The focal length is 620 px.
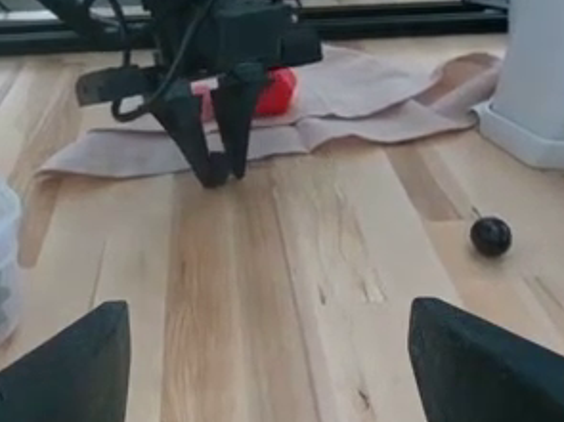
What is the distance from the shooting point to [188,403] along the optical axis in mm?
313

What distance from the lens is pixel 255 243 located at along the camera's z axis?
42.7 centimetres

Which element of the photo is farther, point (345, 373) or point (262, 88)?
point (262, 88)

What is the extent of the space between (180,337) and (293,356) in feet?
0.213

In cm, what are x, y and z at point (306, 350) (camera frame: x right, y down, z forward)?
(1.3, 7.7, 34.7)

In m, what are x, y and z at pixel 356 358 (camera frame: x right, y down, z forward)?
(0.040, 0.081, 0.345)

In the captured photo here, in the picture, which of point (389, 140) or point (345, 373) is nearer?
point (345, 373)

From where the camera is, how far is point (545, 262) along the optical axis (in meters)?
0.419

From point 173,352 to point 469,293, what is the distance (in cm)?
18.3

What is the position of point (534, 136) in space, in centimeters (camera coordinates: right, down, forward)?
(19.5, -5.8, 51.1)

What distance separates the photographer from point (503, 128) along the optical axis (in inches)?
21.06

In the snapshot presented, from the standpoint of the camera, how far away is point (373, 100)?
23.38 inches

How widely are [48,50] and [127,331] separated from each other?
0.718m

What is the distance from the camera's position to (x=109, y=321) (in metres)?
0.092

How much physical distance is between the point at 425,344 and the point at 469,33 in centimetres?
76.4

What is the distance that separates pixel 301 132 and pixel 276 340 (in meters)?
0.243

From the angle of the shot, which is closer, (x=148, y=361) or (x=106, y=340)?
(x=106, y=340)

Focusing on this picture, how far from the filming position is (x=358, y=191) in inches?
18.98

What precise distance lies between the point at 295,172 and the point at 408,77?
0.196 m

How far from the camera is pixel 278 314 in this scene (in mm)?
371

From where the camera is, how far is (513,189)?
0.490m

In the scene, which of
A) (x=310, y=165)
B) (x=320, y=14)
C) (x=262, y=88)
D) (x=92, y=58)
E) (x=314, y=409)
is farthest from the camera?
(x=320, y=14)

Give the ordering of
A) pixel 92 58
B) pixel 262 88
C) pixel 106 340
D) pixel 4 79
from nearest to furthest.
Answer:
1. pixel 106 340
2. pixel 262 88
3. pixel 4 79
4. pixel 92 58
